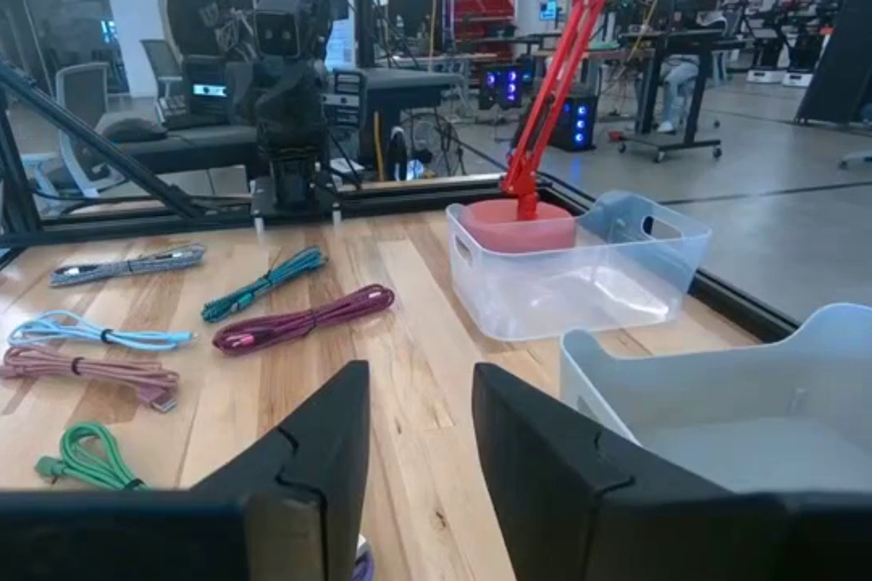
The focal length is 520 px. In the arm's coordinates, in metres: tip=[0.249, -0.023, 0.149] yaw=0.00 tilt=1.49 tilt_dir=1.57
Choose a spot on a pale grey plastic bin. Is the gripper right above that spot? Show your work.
Pale grey plastic bin: at (764, 413)
Going straight down, the gripper lands: below the image
Gap right in the image ~ 0.239 m
Gap up in the image ~ 0.179 m
Image right, in the arm's axes = (cos(yaw), sin(yaw)) = (cos(0.00), sin(0.00)) = (1.000, 0.000)
Image up, in the arm's axes = (-sin(yaw), cos(yaw)) = (0.000, 1.000)
Move = gap right * image right + gap up * image up = 0.239 * (1.000, 0.000) + 0.179 * (0.000, 1.000) = (0.239, 0.179) m
Goal = tip + move = (0.249, -0.023) + (0.239, 0.179) = (0.488, 0.156) m
Length of the move = sqrt(0.239**2 + 0.179**2) = 0.299 m
Lined up (within 0.02 m)? 0.299 >= 0.02, so no
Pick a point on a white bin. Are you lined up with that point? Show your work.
White bin: at (609, 283)
Going straight down, the gripper lands: below the image
Gap right in the image ~ 0.180 m
Gap up in the image ~ 0.298 m
Image right, in the arm's axes = (cos(yaw), sin(yaw)) = (cos(0.00), sin(0.00)) = (1.000, 0.000)
Image up, in the arm's axes = (-sin(yaw), cos(yaw)) = (0.000, 1.000)
Move = gap right * image right + gap up * image up = 0.180 * (1.000, 0.000) + 0.298 * (0.000, 1.000) = (0.180, 0.298) m
Goal = tip + move = (0.249, -0.023) + (0.180, 0.298) = (0.429, 0.275) m
Length of the move = sqrt(0.180**2 + 0.298**2) = 0.348 m
Lined up (within 0.02 m)? 0.348 >= 0.02, so no
